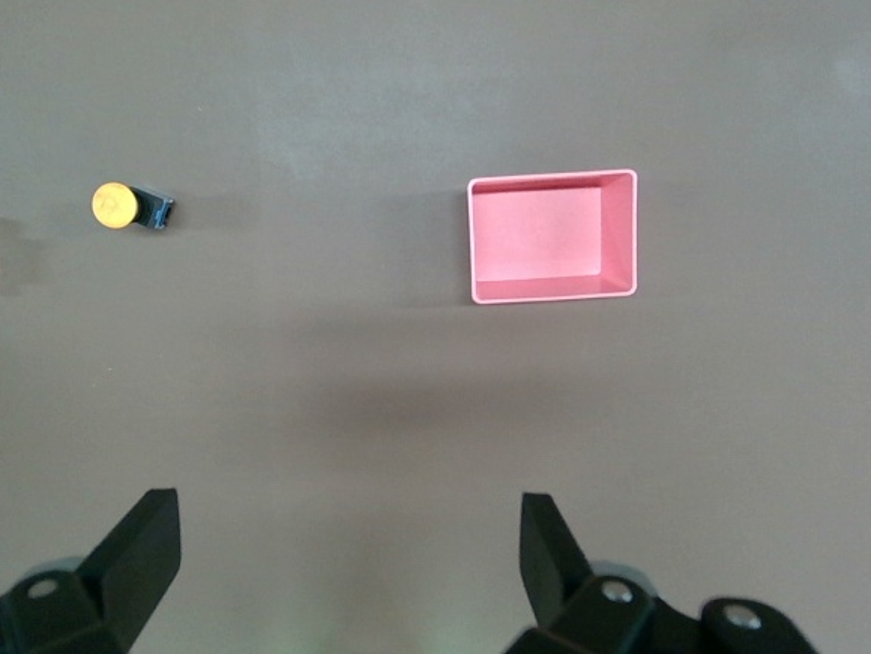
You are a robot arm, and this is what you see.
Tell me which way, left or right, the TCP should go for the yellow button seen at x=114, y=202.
left
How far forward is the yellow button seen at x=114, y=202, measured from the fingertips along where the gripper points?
34.9 centimetres
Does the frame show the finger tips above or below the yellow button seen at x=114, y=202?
below
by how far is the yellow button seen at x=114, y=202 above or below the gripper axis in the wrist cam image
up: 10.0 centimetres
